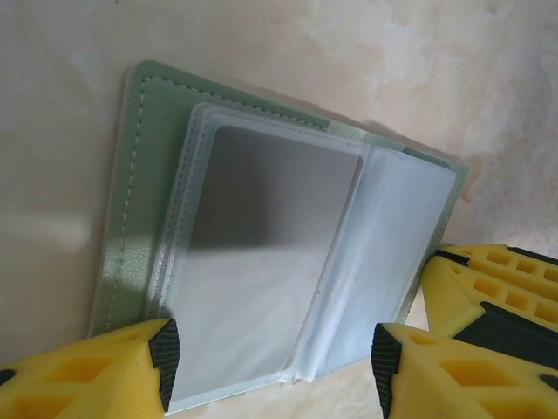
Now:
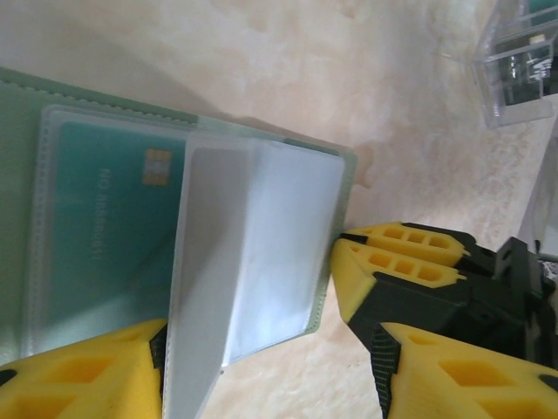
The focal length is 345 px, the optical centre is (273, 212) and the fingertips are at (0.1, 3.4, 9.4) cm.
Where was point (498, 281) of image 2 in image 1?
out of view
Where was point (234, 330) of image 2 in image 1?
[327, 346]
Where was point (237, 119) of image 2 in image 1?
[362, 123]
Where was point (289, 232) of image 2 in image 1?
[392, 246]
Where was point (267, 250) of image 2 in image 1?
[369, 266]
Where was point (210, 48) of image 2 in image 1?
[352, 43]
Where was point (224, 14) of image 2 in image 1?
[372, 5]
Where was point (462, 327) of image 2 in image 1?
out of view
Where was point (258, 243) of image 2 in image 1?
[364, 260]
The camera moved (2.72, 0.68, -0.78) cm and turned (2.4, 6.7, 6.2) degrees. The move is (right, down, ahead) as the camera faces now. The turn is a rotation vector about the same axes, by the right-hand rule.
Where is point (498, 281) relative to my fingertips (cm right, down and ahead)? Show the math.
In image 1: out of view, so can't triangulate
Depth by eye ≈ 16.2 cm
Right of the camera = (x − centre x) × depth / focal length = (498 − 273) × 16.2 / 345 = 10.6 cm
Down from the camera = (y − centre y) × depth / focal length = (281 − 212) × 16.2 / 345 = 3.2 cm
From the fingertips = (right, down, depth) − fingertips = (10.6, 3.2, 16.2) − (0.1, 3.4, 9.4) = (10.5, -0.2, 6.8) cm
Is that point where the fingertips would close? no
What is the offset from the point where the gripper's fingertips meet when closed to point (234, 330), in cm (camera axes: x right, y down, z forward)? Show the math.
In image 1: (327, 346)
Lens distortion: small
Without the rotation = (327, 346) rotated by (-2.4, -6.7, -6.2) degrees = (302, 356)
Shift in x = 302 − 234 = 68 px
Pixels from centre = 302 − 273 = 29 px
Depth = (focal length × move right − pixels from centre × move ahead) / shift = (345 × 2.72 − 29 × (-0.78)) / 68 = (938.4 − (-22.62)) / 68 = 961.02 / 68 = 14.1 cm
Right of the camera = (x − centre x) × depth / focal length = (234 − 273) × 14.1 / 345 = -1.6 cm
Down from the camera = (y − centre y) × depth / focal length = (330 − 212) × 14.1 / 345 = 4.8 cm
From the fingertips = (right, down, depth) − fingertips = (-1.6, 4.8, 14.1) − (0.1, 3.4, 9.4) = (-1.7, 1.4, 4.7) cm
Is that point where the fingertips would close? no
